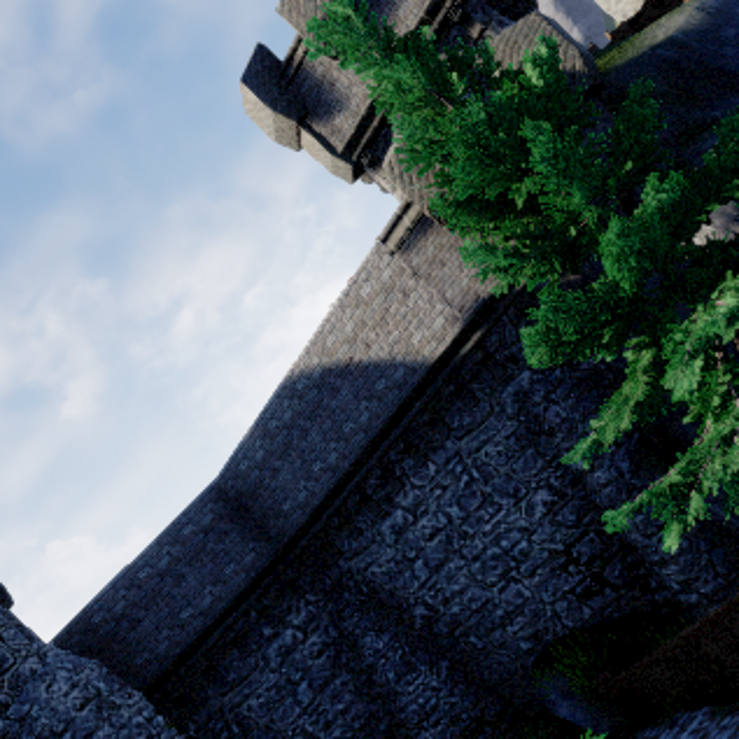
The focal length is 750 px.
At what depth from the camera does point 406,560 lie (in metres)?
18.6

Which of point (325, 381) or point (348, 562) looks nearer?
point (325, 381)

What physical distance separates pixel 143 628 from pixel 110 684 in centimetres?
218

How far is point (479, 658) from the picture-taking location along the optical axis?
725 inches

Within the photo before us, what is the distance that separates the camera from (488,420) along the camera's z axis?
652 inches

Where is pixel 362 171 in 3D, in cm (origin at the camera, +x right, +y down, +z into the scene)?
(-5, -521, 2118)

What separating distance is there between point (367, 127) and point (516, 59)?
212 inches

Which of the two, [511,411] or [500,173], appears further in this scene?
[511,411]

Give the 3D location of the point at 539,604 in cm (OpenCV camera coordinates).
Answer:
(417, 575, 1719)

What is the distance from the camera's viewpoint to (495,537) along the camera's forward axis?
1726 centimetres

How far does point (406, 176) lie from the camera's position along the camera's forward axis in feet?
48.5

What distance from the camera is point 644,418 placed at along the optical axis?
32.9 ft

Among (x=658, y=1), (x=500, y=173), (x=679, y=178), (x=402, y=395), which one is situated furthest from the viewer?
(x=658, y=1)

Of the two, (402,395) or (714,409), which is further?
(402,395)

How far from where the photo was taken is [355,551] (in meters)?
19.3

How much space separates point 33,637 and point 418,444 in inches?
449

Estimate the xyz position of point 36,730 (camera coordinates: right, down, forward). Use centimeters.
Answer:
(-702, 776, 1578)

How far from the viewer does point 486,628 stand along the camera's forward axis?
1806 centimetres

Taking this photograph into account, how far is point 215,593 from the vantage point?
1925 centimetres

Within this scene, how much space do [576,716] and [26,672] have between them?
1216cm

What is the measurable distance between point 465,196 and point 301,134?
12172 mm

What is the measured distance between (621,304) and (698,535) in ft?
22.1

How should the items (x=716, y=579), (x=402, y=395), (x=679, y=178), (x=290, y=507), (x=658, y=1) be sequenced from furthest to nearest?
(x=658, y=1) → (x=290, y=507) → (x=402, y=395) → (x=716, y=579) → (x=679, y=178)
